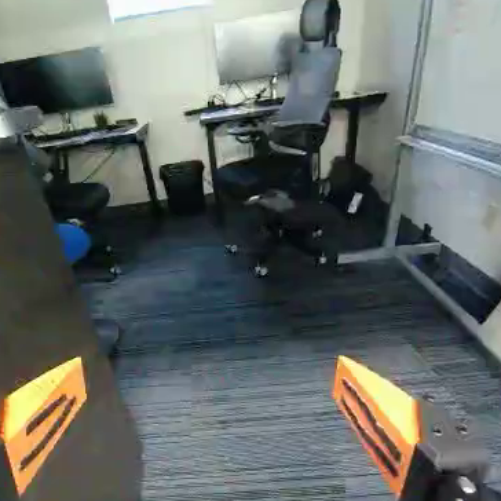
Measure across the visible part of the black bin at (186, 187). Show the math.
Actual size: about 31.4 cm
Endpoints: (166, 188), (203, 187)
Apparent size = sqrt((203 - 166)^2 + (188 - 187)^2) = 37 px
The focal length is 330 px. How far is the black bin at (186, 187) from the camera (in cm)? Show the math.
Distance = focal length * actual size / apparent size = 330 * 31.4 / 37 = 280.1 cm
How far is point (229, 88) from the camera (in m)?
2.549
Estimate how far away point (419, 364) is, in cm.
121.8
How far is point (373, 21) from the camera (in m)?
2.166
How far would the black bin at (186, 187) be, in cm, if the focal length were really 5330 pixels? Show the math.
Distance = focal length * actual size / apparent size = 5330 * 31.4 / 37 = 4523.3 cm
